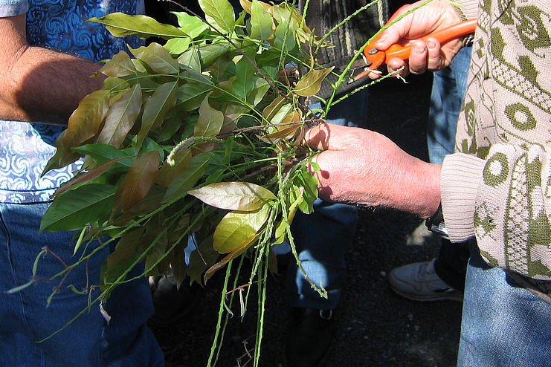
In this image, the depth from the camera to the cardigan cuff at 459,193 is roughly 97.0 cm.
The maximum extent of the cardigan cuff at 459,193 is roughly 9.5 cm.
